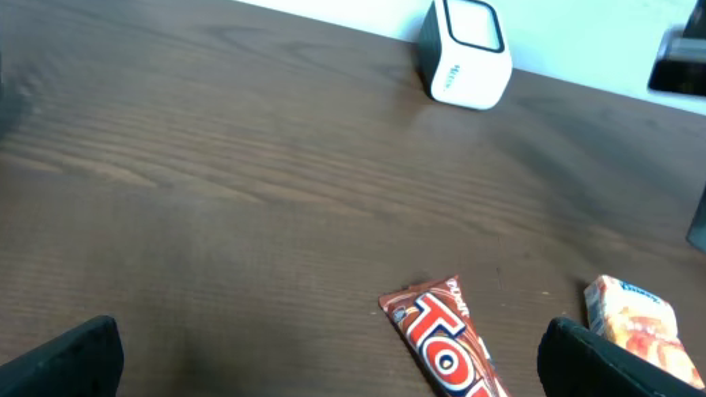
Range to the spot at <187, 313> in inches?
Answer: 9.5 inches
Please estimate how far the spot at <457, 18> lies from the spot at <487, 264>. Measure in inches.
Answer: 11.9 inches
Roughly how much farther back than the spot at <204, 231> is the spot at <457, 18> in inches?
Answer: 8.7 inches
Of the spot at <400, 272> and the spot at <589, 27>, which is a longer way from the camera?
Answer: The spot at <589, 27>
Which is farther out, the spot at <19, 386> or the spot at <487, 264>?
Answer: The spot at <487, 264>
If you stretched a string from the spot at <400, 272> straight to the spot at <19, 386>, how long would it be in inches?
Answer: 10.3 inches
